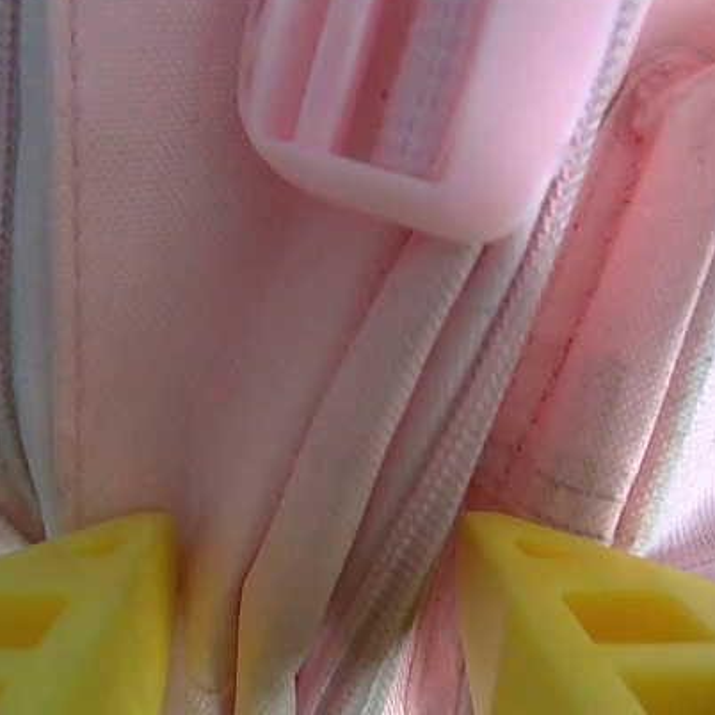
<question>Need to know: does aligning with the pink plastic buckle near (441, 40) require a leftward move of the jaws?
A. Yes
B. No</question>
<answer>B.</answer>
